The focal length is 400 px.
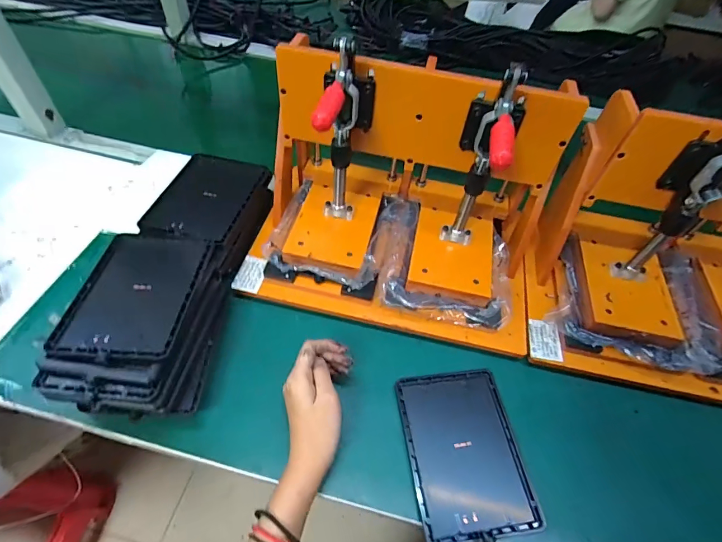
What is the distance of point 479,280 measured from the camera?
490mm

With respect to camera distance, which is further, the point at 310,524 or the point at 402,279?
the point at 310,524

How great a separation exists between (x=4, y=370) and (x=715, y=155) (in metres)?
0.788

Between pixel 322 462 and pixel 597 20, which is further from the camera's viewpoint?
pixel 597 20

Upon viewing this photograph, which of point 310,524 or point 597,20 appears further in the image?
point 597,20

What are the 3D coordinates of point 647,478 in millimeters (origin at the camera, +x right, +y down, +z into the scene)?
(333, 241, 460)

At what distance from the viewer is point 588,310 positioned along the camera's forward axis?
0.482 meters

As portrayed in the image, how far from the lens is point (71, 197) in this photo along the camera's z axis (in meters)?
0.609

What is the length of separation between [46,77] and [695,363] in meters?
1.143

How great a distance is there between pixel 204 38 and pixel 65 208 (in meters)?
0.593

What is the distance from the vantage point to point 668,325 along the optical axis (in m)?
0.466

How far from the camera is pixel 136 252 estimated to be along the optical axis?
461 millimetres

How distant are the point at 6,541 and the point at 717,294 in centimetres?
143.9

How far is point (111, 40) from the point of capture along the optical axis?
812 millimetres

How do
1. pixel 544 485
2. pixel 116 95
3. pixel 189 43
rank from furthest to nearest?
pixel 189 43
pixel 116 95
pixel 544 485

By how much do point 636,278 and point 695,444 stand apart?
19.6 cm

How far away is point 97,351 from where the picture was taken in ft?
1.218

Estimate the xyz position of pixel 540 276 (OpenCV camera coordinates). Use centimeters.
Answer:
(24.8, 0.8, 54.7)

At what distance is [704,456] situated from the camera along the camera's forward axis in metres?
0.442

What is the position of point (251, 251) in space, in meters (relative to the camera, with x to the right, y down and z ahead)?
(-0.151, -0.027, 0.549)

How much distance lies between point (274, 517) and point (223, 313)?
24.0 cm

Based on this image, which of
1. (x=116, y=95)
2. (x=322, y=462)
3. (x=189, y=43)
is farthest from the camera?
(x=189, y=43)

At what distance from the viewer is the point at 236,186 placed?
565 millimetres
